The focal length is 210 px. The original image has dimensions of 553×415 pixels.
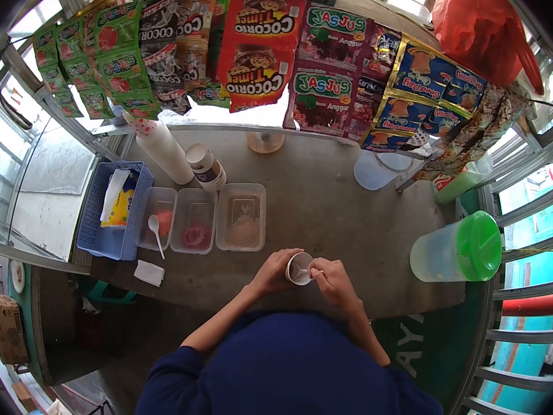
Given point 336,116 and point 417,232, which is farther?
point 417,232

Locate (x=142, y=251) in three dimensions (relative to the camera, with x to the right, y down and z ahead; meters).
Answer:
(-0.380, 0.123, 0.506)

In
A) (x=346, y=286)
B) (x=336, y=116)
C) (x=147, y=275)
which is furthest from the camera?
(x=147, y=275)

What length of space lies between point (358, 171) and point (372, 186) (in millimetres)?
61

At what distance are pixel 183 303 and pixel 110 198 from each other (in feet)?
1.15

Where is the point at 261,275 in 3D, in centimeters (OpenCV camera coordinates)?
(-3.1, 14.3, 43.3)

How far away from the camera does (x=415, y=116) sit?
237 mm

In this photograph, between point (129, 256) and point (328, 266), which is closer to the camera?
point (328, 266)

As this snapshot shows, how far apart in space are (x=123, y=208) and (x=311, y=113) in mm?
553

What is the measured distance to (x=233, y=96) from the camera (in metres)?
0.18

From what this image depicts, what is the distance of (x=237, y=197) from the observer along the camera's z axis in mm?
566

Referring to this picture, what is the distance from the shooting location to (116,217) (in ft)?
1.55

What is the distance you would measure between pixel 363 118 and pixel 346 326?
331 millimetres

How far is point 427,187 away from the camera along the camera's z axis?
616 mm

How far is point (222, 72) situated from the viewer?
16.9 cm

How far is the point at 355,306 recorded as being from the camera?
334 millimetres

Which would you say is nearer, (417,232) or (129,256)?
(129,256)

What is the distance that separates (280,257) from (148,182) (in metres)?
0.44

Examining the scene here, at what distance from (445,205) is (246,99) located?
2.462 ft

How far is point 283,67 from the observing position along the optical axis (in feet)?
0.58

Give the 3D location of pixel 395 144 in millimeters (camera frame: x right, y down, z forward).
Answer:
(207, -112, 318)

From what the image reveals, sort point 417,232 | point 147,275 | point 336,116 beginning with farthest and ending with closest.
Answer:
point 417,232 > point 147,275 > point 336,116

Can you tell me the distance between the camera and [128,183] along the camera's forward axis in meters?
0.52
